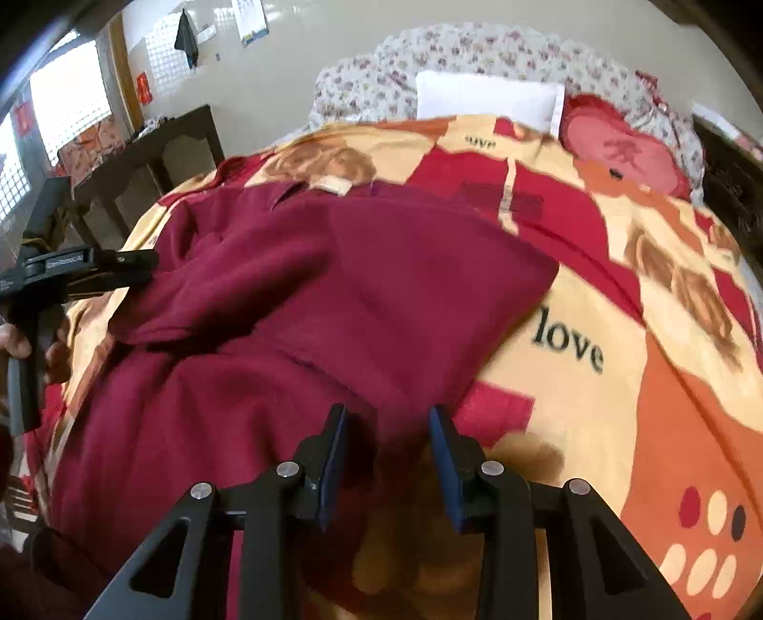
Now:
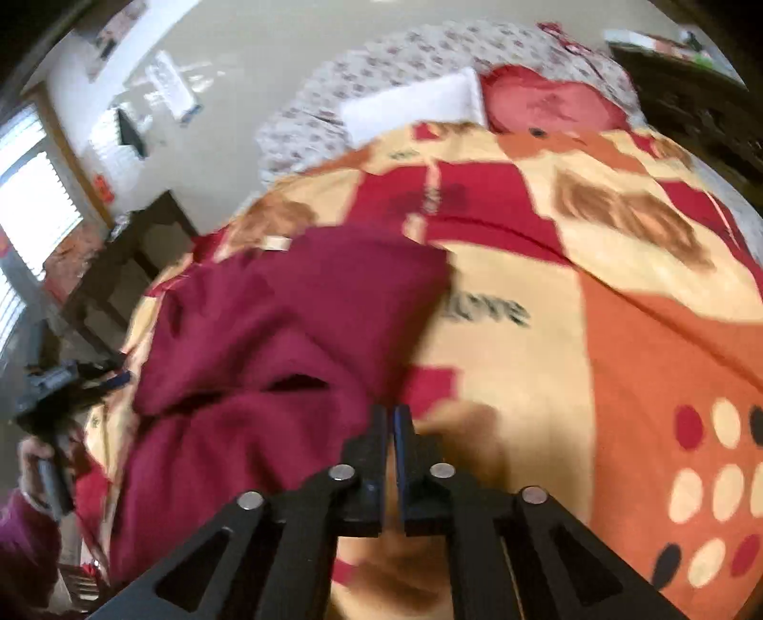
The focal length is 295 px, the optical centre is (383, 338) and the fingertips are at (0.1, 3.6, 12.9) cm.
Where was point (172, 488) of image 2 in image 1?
[141, 440]
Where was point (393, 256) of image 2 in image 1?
[507, 253]
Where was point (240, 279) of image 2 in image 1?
[276, 212]
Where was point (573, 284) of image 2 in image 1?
[642, 343]
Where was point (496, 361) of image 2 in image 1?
[566, 398]
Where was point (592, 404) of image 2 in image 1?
[630, 464]
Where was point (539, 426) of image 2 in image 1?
[588, 474]
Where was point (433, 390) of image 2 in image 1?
[502, 412]
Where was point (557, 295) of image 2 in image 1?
[628, 349]
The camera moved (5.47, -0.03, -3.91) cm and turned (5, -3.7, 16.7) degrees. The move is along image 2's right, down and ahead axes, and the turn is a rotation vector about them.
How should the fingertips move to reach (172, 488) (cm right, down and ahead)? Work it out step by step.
Match in image 1: (141, 440)
Lens distortion: too large to triangulate
Depth ≈ 20.1 cm
Right of the camera ≈ -20.2 cm
Down from the camera ≈ 14.4 cm
From the fingertips = (right, down, depth) - fingertips = (-20.2, 14.4, 20.1) - (0.1, 3.6, 12.9) = (-20.3, 10.8, 7.2) cm
If I closed now, would that point be between the fingertips? no
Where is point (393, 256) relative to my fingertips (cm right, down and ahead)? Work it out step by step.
Match in image 1: (507, 253)
Lens distortion: small
With the camera's turn undone = (507, 253) rotated by (-5, 3.7, -16.7) degrees = (500, 244)
Parallax in x = 500 - 393 = 107 px
Pixels from centre = 500 - 383 = 117 px
Depth = (focal length × move right - pixels from centre × move ahead) / parallax = (295 × 5.47 - 117 × (-3.91)) / 107 = (1613.65 - (-457.47)) / 107 = 2071.12 / 107 = 19.4 cm
Right of the camera = (x - centre x) × depth / focal length = (393 - 383) × 19.4 / 295 = 0.7 cm
Down from the camera = (y - centre y) × depth / focal length = (256 - 338) × 19.4 / 295 = -5.4 cm
From the fingertips = (right, down, depth) - fingertips = (0.7, -5.4, 19.4) - (0.1, 3.6, 12.9) = (0.6, -9.0, 6.5) cm
If I closed now, would that point be between the fingertips? no
